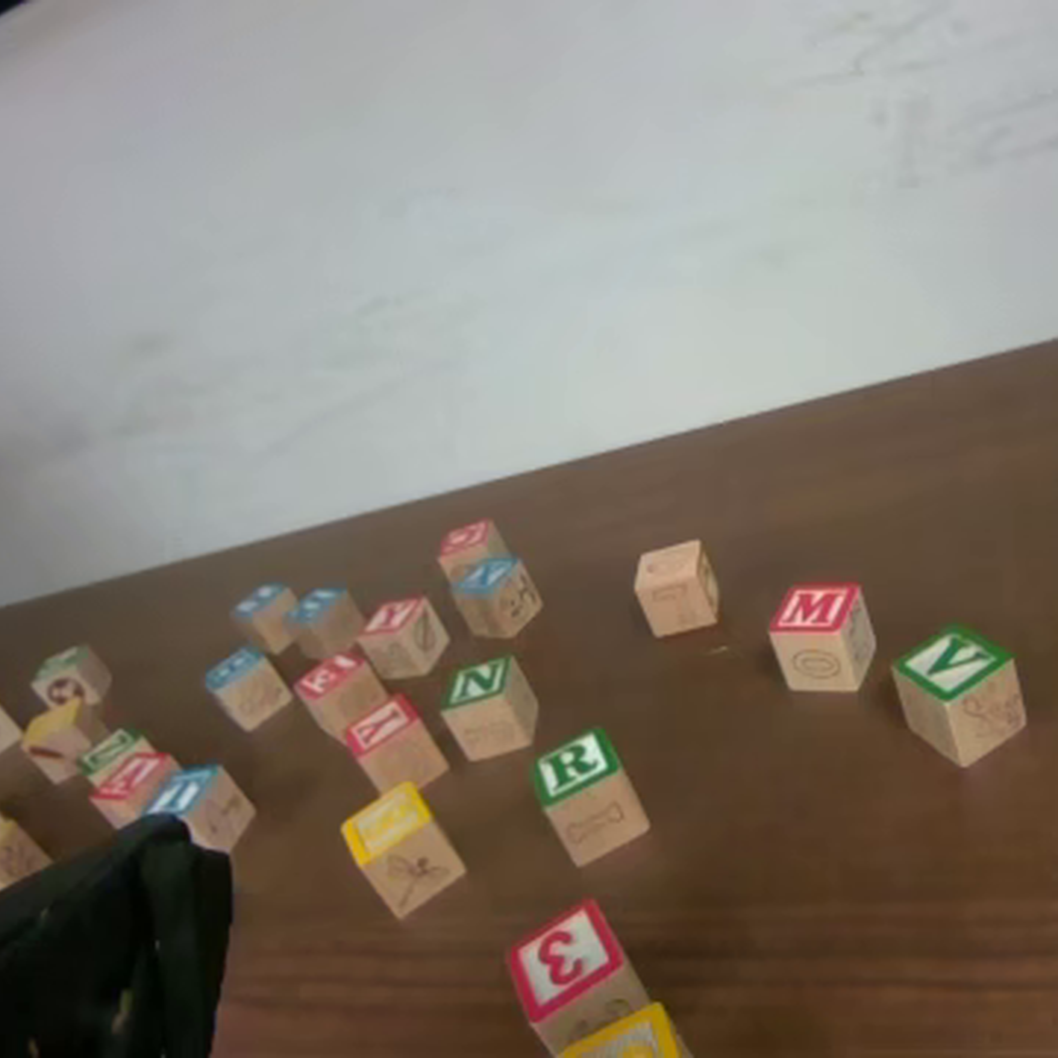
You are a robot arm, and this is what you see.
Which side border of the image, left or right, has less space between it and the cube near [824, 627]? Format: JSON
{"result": "right"}
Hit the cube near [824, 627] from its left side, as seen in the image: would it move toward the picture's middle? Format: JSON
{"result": "no"}
